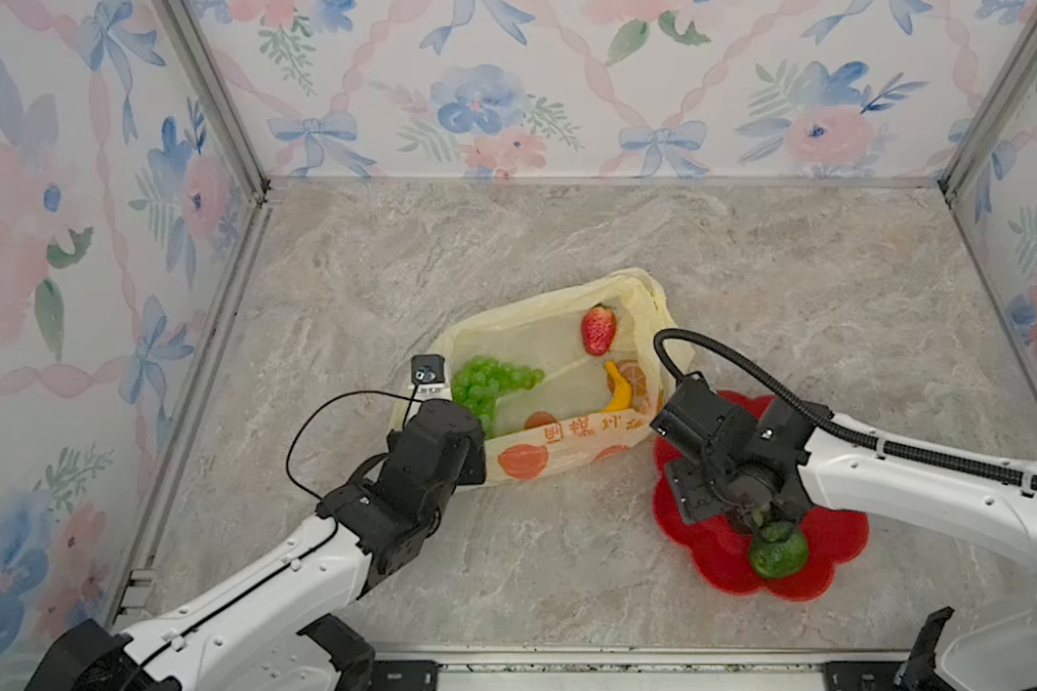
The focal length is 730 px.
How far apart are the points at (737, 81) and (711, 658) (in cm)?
78.2
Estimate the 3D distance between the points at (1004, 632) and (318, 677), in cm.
55.7
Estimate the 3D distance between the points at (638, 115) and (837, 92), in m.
0.309
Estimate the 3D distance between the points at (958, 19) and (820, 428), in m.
0.739
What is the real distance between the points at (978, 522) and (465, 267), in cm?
78.0
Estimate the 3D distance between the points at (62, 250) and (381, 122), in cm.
50.7
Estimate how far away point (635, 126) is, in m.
1.182
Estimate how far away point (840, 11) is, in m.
1.030
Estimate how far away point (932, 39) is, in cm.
105.2
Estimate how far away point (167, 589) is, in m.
0.830
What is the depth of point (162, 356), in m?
0.992
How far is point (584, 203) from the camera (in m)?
1.209
